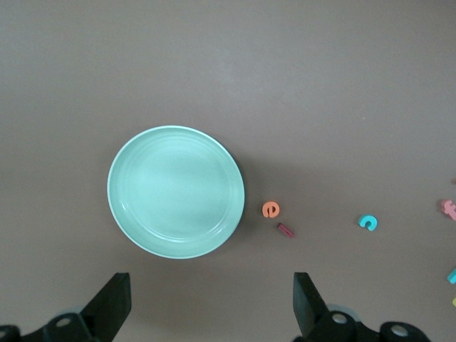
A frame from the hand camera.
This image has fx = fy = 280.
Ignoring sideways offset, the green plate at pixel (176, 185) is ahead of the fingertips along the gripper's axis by 25.2 centimetres.
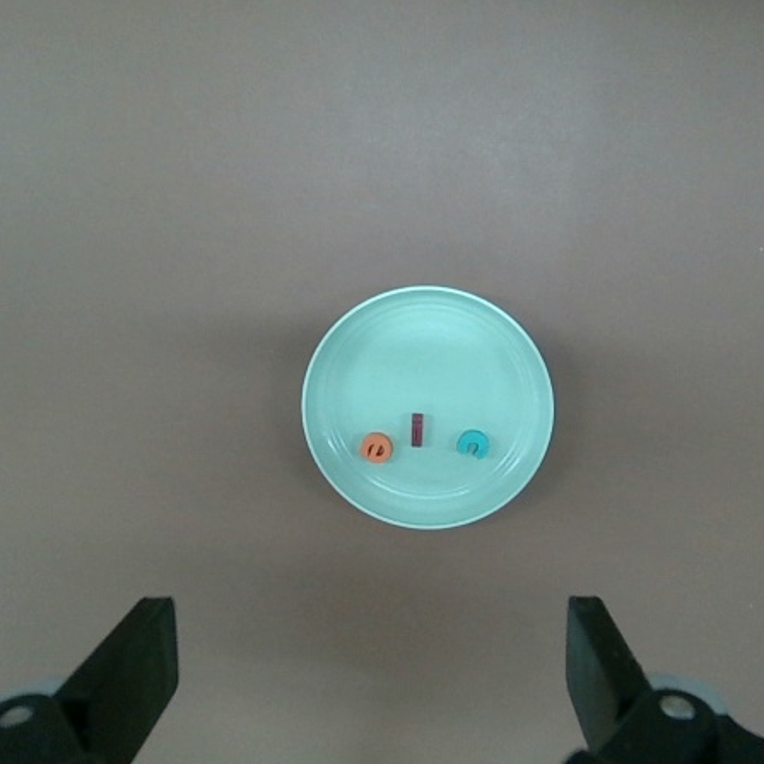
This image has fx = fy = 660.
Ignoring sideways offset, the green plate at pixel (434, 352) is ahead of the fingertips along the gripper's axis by 37.2 centimetres.
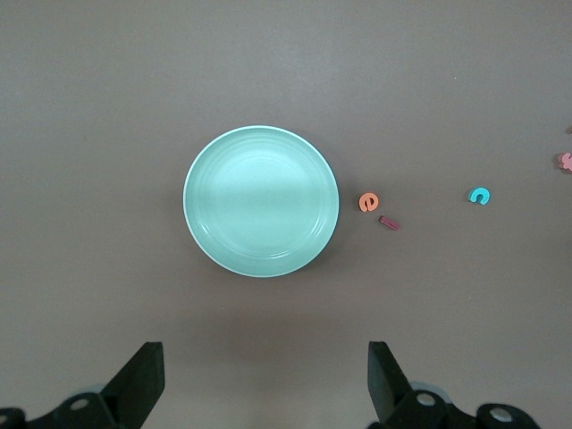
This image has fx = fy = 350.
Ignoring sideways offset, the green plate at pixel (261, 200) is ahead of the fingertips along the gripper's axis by 30.2 centimetres.
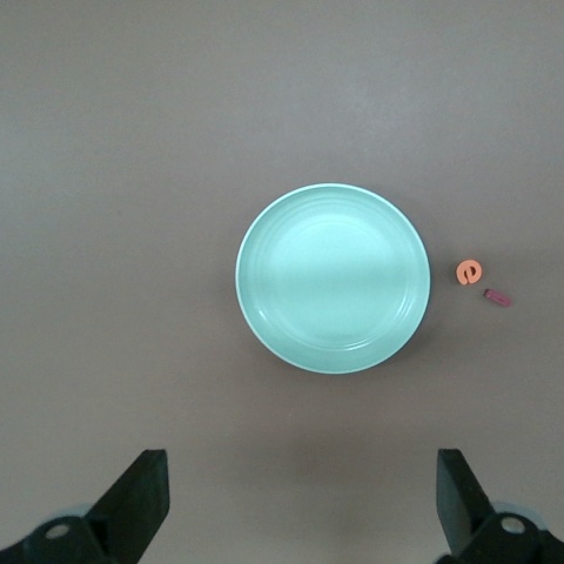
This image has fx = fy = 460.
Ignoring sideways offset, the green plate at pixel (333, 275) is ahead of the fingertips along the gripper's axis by 32.3 centimetres.
